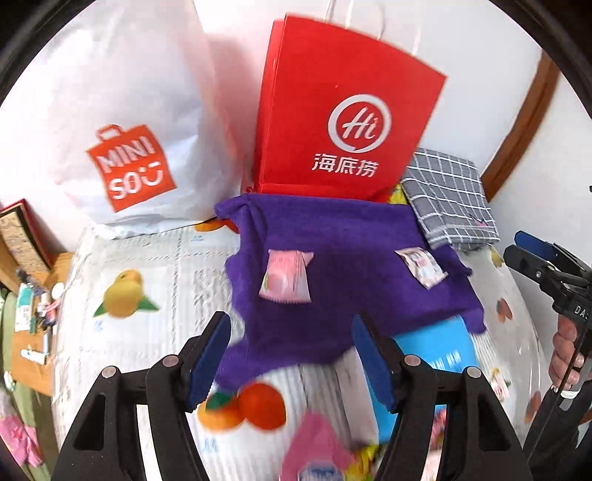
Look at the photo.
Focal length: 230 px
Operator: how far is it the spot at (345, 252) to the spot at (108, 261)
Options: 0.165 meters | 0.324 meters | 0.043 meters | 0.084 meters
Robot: 0.324 meters
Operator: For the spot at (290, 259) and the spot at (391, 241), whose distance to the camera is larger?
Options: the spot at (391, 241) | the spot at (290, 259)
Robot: the spot at (391, 241)
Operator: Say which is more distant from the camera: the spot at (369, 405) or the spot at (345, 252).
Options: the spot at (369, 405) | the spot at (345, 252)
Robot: the spot at (345, 252)
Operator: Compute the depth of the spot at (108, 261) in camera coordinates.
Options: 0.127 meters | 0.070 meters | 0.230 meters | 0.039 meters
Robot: 0.230 meters
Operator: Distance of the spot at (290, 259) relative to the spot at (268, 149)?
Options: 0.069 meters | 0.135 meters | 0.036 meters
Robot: 0.135 meters
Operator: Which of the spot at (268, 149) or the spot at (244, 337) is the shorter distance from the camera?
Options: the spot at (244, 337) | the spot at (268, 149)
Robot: the spot at (244, 337)
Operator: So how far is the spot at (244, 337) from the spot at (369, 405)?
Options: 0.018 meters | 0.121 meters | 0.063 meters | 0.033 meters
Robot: 0.121 meters
